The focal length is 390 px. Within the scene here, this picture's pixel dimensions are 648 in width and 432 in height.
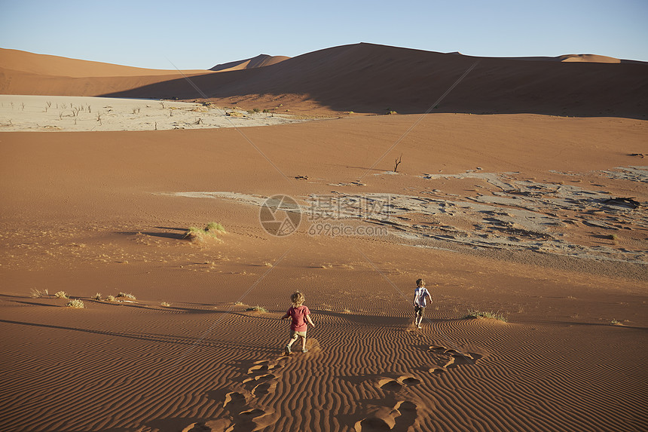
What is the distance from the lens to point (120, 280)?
430 inches

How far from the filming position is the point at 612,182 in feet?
80.3

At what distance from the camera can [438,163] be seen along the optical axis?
29438 millimetres

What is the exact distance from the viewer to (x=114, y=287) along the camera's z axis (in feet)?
33.8

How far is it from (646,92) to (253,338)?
60.3 m

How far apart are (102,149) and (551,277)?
30354 millimetres

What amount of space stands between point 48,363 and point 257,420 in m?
3.19

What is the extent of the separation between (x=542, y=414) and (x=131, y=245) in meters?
13.4

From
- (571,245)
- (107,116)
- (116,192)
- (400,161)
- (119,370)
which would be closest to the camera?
(119,370)

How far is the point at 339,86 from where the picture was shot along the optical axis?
7262 centimetres

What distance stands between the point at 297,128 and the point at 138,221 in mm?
24672

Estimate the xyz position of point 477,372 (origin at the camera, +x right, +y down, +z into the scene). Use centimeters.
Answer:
(219, 223, 558)

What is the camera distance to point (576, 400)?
477 cm

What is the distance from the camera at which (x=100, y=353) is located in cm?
579

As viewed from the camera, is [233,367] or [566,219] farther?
[566,219]

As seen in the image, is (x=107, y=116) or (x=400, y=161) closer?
(x=400, y=161)

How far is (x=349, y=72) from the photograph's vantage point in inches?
3115

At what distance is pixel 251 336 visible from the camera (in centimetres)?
693

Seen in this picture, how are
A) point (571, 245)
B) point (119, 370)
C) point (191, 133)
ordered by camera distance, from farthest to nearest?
point (191, 133) → point (571, 245) → point (119, 370)

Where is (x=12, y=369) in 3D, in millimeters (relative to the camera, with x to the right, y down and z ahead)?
(-4034, 1990, 5066)

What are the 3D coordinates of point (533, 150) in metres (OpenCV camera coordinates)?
(17.18, -5.39, 32.16)

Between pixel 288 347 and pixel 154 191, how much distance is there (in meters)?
19.6
